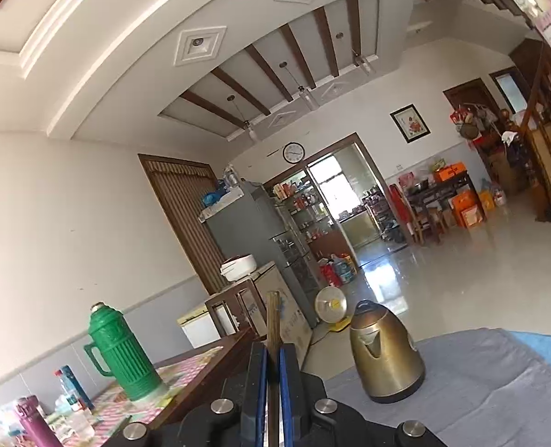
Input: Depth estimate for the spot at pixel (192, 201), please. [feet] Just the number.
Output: 10.6
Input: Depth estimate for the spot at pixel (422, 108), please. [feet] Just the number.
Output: 13.1
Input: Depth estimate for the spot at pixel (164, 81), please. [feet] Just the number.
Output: 6.9
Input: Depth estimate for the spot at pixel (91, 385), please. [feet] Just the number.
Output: 3.6
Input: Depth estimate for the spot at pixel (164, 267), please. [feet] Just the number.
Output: 7.3
